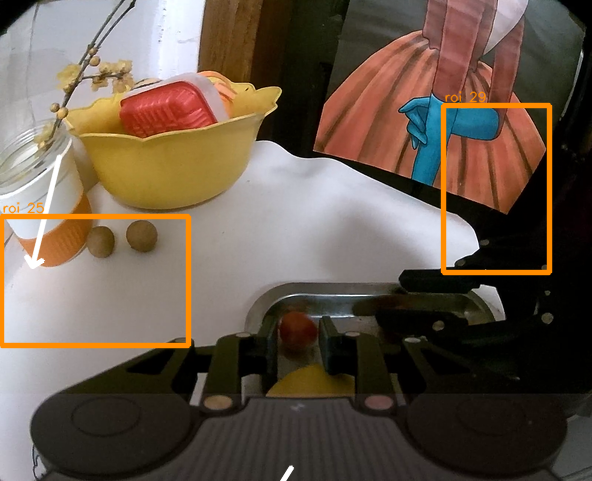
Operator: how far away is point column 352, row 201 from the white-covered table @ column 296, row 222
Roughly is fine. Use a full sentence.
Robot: The segment joining the white-covered table @ column 296, row 222 and point column 352, row 201 has a length of 9 cm.
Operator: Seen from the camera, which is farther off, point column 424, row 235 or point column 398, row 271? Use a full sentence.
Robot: Of point column 424, row 235 and point column 398, row 271, the one farther from the camera is point column 424, row 235.
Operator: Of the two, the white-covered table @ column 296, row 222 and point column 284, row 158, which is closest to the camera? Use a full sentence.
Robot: Between point column 284, row 158 and the white-covered table @ column 296, row 222, the nearer to the camera turns out to be the white-covered table @ column 296, row 222.
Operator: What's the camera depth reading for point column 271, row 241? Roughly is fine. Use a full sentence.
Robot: The camera sees point column 271, row 241 at a depth of 24 cm.
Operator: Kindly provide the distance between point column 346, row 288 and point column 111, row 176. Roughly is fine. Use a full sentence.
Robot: From point column 346, row 288 to point column 111, row 176 it is 21 cm.
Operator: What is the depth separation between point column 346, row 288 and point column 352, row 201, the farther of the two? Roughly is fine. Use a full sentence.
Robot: Taking point column 346, row 288 as the reference, point column 352, row 201 is farther away by 11 cm.
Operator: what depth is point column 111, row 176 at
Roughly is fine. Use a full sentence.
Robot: Point column 111, row 176 has a depth from the camera of 18 cm.
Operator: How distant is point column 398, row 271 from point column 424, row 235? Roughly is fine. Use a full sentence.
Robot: Taking depth into account, point column 424, row 235 and point column 398, row 271 are 8 cm apart.
